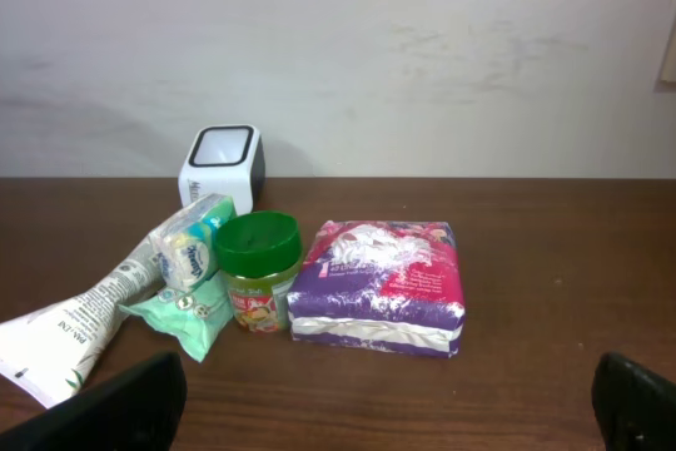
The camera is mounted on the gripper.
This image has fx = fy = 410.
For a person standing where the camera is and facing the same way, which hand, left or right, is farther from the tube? right
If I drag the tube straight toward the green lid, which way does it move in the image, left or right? right
